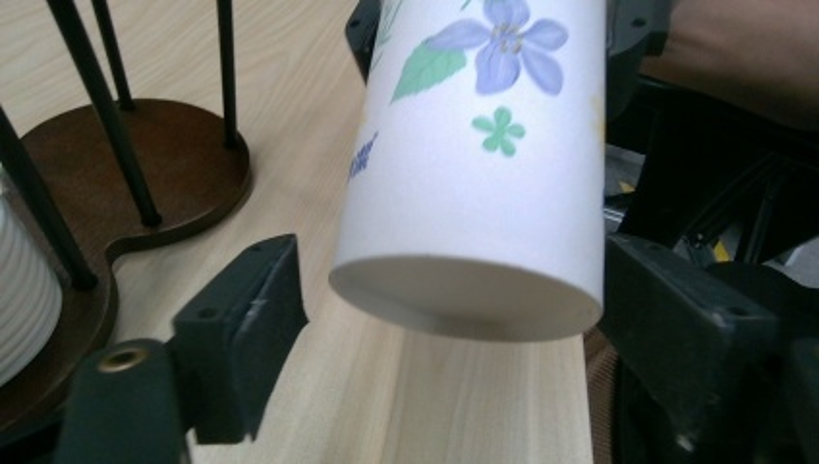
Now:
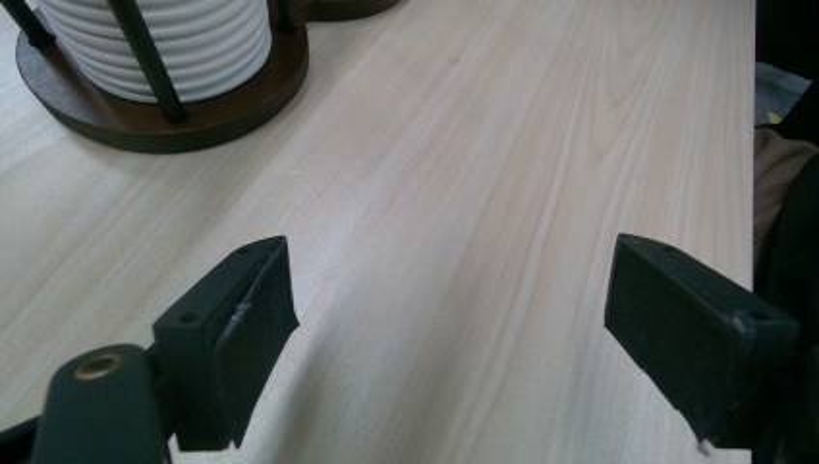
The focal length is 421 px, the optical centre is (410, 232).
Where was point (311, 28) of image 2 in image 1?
[125, 262]
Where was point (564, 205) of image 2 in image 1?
[408, 437]
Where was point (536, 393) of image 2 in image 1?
out of view
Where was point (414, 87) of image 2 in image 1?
hidden
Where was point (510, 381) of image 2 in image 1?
out of view
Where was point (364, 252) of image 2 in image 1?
out of view
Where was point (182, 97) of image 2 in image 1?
out of view
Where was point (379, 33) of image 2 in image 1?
[206, 255]
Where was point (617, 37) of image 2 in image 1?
hidden
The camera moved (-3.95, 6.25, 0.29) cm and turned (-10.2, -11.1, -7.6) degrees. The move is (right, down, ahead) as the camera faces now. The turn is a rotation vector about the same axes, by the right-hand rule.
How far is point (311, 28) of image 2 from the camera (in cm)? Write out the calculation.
Match in image 1: (125, 262)
Lens distortion: small
Corrected for the turn = (125, 262) rotated by (10.2, 11.1, 7.6) degrees = (233, 158)
Parallax in y = 158 - 28 = 130 px
Pixels from centre = 158 - 232 = -74 px
Depth = (focal length · move down - pixels from centre · move ahead) / parallax = (421 · 6.25 - (-74) · 0.29) / 130 = (2631.25 - (-21.46)) / 130 = 2652.71 / 130 = 20.4 cm
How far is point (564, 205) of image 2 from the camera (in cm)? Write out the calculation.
Match in image 1: (408, 437)
Lens distortion: small
Corrected for the turn = (408, 437) rotated by (10.2, 11.1, 7.6) degrees = (467, 356)
Parallax in y = 356 - 205 = 151 px
Pixels from centre = 356 - 232 = 124 px
Depth = (focal length · move down - pixels from centre · move ahead) / parallax = (421 · 6.25 - 124 · 0.29) / 151 = (2631.25 - 35.96) / 151 = 2595.29 / 151 = 17.2 cm
